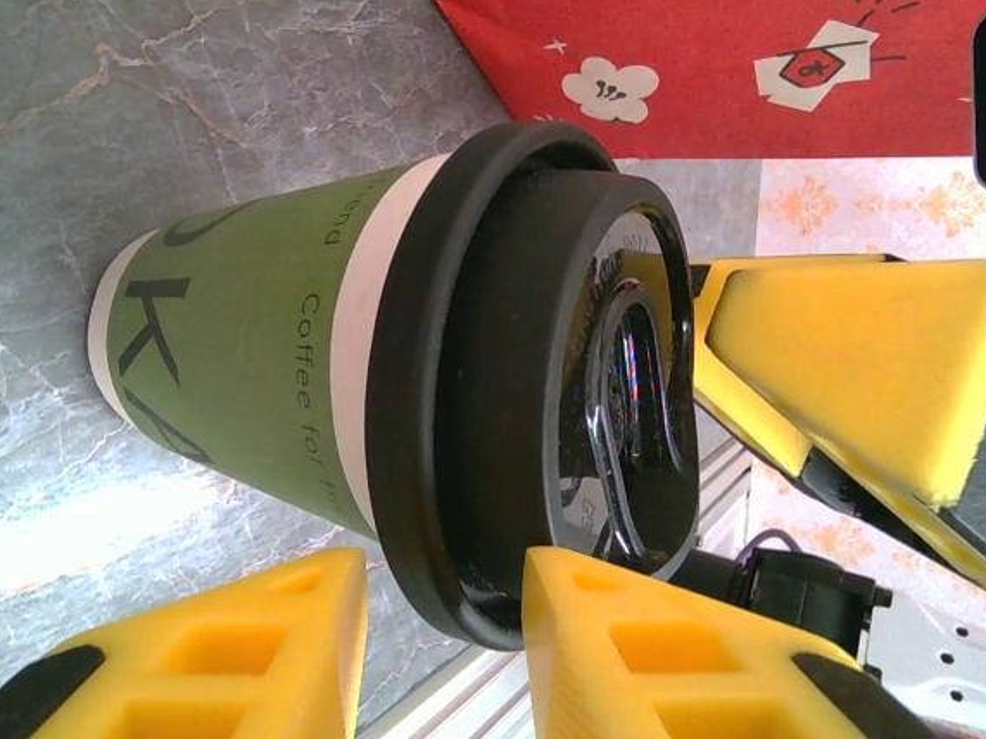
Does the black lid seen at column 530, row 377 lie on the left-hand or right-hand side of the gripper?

right

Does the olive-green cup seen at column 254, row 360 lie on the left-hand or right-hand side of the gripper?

left

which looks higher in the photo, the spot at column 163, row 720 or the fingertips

the fingertips

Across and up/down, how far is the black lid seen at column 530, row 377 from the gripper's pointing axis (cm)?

1.1 cm right; 2.9 cm up

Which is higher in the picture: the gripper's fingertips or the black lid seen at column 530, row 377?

the black lid seen at column 530, row 377

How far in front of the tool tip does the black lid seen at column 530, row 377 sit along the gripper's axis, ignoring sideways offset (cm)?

roughly 0.5 cm

